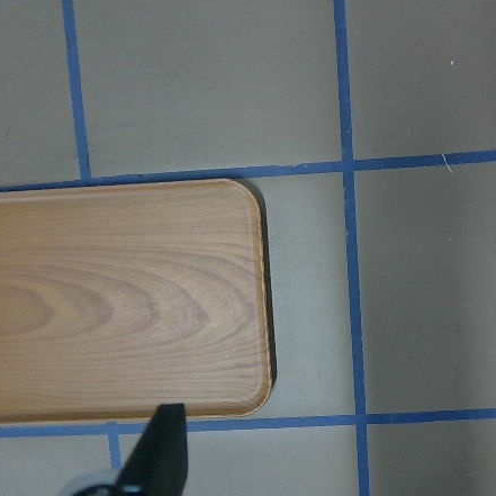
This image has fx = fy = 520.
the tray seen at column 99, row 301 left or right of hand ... left
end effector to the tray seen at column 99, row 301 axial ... 333mm
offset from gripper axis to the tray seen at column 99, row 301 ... 208mm to the left, 51mm down
